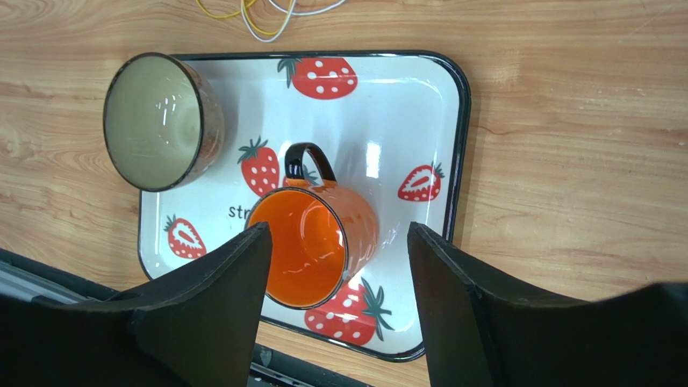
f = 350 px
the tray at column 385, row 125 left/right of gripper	right
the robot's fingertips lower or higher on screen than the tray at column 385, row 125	lower
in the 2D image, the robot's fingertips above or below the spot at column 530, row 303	above
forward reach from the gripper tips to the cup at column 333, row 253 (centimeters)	7.4
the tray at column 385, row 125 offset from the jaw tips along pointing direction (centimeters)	15.7
